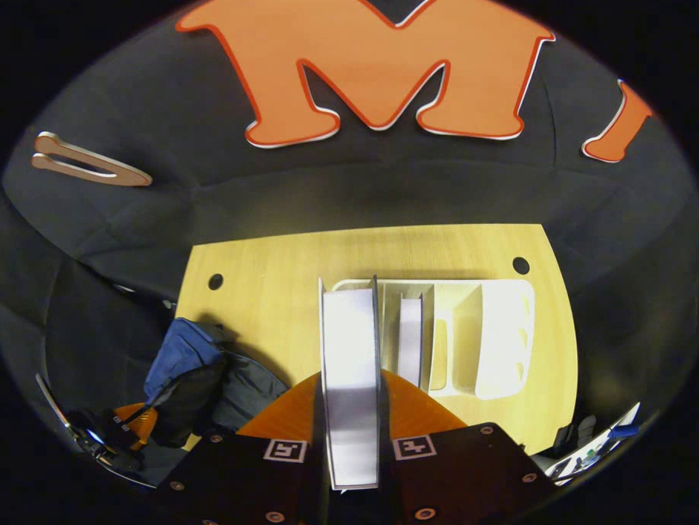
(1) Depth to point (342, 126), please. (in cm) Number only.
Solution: 26.2
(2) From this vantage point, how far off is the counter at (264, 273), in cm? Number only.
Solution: 63.4
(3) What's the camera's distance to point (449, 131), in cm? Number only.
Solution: 25.6
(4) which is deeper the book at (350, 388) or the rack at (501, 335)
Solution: rack
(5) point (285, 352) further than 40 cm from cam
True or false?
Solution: true
